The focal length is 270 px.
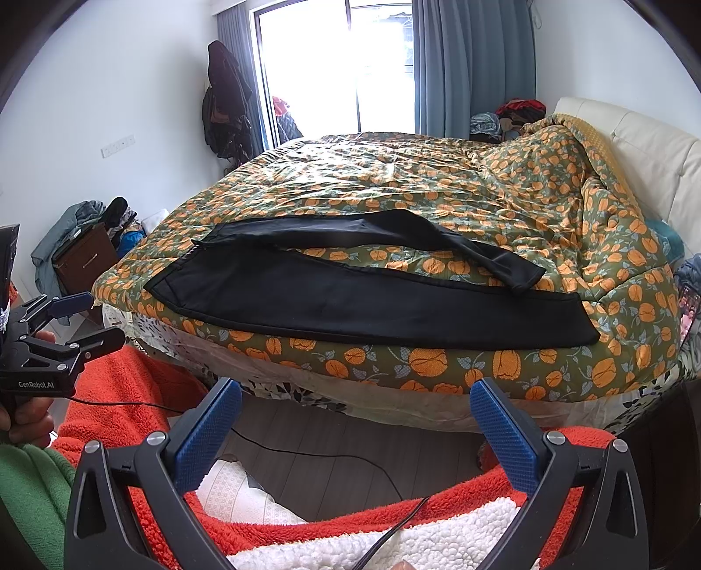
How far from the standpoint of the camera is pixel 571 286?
43.1cm

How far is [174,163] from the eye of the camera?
5.870 ft

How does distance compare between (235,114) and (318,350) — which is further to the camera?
(235,114)

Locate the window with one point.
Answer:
[310,73]

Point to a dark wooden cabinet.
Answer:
(86, 261)

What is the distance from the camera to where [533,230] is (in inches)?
24.36

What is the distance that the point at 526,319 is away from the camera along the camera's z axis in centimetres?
38.3

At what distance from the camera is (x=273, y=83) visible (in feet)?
6.946

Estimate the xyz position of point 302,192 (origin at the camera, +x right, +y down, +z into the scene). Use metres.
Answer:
(-0.176, -0.361, 0.857)

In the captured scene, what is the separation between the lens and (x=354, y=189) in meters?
0.863

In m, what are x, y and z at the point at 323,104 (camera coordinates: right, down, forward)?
(-0.327, -2.093, 2.323)

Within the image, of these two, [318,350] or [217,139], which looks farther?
[217,139]

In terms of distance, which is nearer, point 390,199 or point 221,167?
point 390,199

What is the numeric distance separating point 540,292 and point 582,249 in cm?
32.2

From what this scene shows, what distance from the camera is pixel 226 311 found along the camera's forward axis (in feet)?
1.457

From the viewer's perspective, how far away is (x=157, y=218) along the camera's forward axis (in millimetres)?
1481

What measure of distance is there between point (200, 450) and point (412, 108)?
8.982ft

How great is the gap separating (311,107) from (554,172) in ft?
8.616

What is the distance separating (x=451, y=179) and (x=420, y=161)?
249mm
